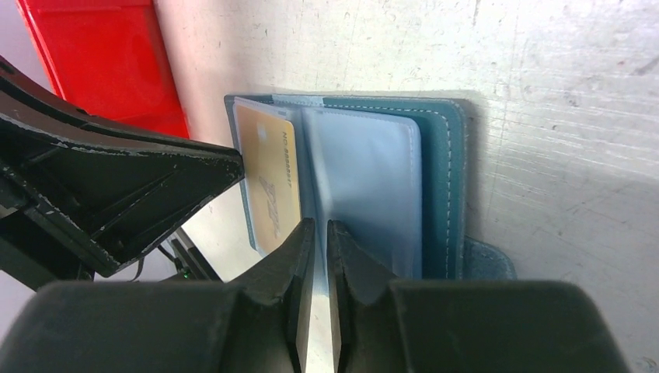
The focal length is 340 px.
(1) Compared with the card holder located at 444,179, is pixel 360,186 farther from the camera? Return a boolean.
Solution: True
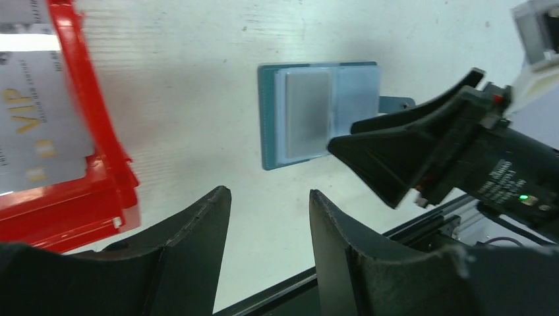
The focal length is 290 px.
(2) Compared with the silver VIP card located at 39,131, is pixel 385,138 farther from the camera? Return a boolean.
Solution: True
